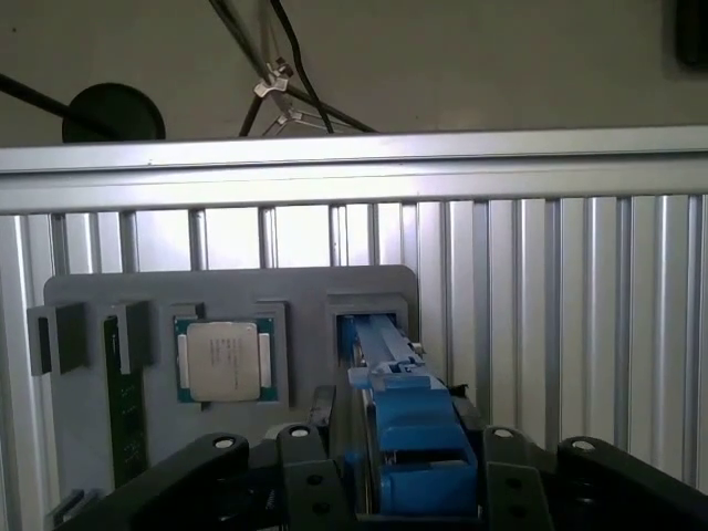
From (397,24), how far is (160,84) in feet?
1.97

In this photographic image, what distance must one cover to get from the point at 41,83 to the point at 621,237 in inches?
52.21

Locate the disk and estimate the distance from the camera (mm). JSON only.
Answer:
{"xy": [409, 425], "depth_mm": 102}

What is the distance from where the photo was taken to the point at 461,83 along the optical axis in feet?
3.48

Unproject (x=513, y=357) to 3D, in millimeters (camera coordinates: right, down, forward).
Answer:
(94, 50, 255)

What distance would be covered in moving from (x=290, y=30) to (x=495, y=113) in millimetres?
534

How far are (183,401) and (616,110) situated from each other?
1.20 m

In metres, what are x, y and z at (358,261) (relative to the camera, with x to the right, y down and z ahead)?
(0.003, -0.006, 0.253)

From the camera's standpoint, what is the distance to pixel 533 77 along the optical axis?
1.06 m

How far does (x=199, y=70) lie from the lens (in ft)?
3.51

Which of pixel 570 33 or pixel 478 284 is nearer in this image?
pixel 478 284

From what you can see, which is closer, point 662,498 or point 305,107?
point 662,498

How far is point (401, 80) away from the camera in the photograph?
1.06 meters

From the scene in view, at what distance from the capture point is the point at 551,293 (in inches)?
10.09

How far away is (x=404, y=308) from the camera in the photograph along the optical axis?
22.3 cm

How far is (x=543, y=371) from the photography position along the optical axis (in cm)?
25.5

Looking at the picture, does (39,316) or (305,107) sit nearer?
(39,316)

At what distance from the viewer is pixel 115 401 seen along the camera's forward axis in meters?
0.22
